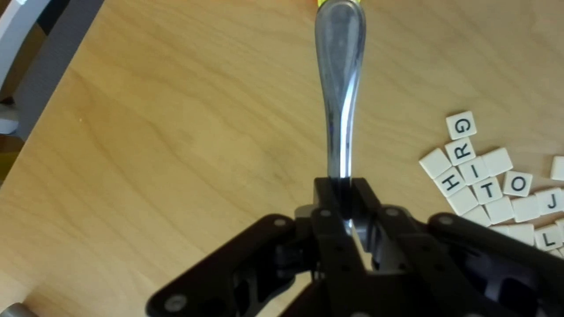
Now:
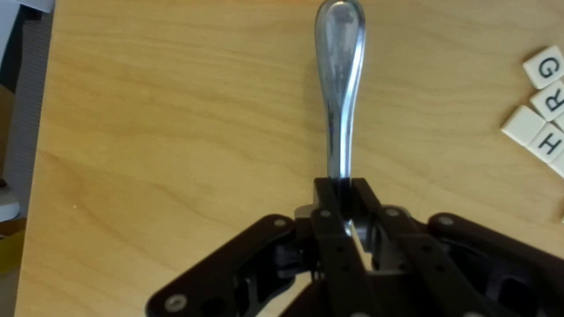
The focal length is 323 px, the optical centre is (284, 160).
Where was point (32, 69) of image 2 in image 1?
[74, 13]
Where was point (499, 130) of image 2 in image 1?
[418, 162]
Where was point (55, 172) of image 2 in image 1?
[76, 89]
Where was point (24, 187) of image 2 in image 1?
[27, 110]
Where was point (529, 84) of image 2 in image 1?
[447, 134]
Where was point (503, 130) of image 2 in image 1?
[420, 162]
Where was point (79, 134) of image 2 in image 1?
[105, 65]
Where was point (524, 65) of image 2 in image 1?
[447, 119]
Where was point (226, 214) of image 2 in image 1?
[196, 163]
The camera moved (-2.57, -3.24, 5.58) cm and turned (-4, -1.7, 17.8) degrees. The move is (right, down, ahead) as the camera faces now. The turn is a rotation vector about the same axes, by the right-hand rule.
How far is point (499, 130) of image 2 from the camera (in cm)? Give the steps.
Match in image 1: (418, 162)
Lens distortion: small
Without the rotation = (418, 162) rotated by (4, 1.7, -17.8) degrees = (421, 96)
Parallax in x = 421 - 499 = -78 px
Pixels from centre = 421 - 284 = 137 px
Depth = (focal length * move right - pixels from centre * move ahead) / parallax = (323 * (-2.57) - 137 * 5.58) / (-78) = (-830.11 - 764.46) / (-78) = -1594.57 / (-78) = 20.4 cm
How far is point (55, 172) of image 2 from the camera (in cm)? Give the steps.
Match in image 1: (76, 89)
Lens distortion: small
Without the rotation = (76, 89) rotated by (4, 1.7, -17.8) degrees = (72, 132)
Parallax in y = 132 - 172 = -40 px
Pixels from centre = 132 - 160 = -28 px
Depth = (focal length * move down - pixels from centre * move ahead) / parallax = (323 * (-3.24) - (-28) * 5.58) / (-40) = (-1046.52 - (-156.24)) / (-40) = -890.28 / (-40) = 22.3 cm
